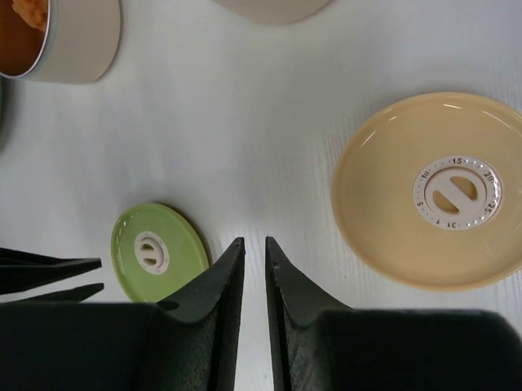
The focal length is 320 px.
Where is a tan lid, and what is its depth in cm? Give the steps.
Position in the image: (426, 191)
Edge pixels: (426, 94), (426, 287)
Span in the image = 287 - 94 = 193 px
Actual span ≈ 11.3 cm
Distance = focal length × actual span / span in the image = 320 × 11.3 / 193 = 18.7 cm
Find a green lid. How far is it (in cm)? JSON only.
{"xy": [158, 254], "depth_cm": 29.3}
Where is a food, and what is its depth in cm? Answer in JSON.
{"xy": [35, 16], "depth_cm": 27.5}
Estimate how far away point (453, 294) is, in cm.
19.6
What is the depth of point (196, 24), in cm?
24.2
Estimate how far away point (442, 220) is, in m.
0.18
